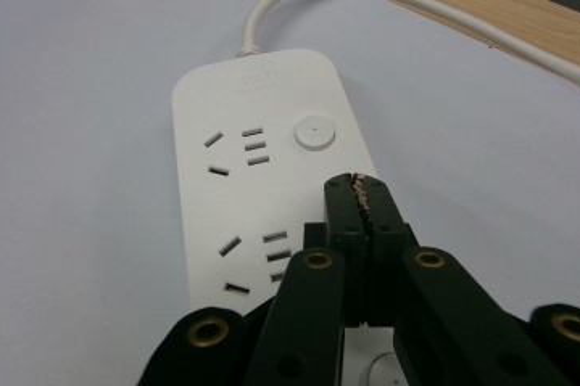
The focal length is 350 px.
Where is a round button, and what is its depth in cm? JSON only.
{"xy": [314, 131], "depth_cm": 12.7}
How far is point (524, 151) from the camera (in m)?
0.16
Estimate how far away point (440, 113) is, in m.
0.17
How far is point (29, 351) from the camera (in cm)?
12.2
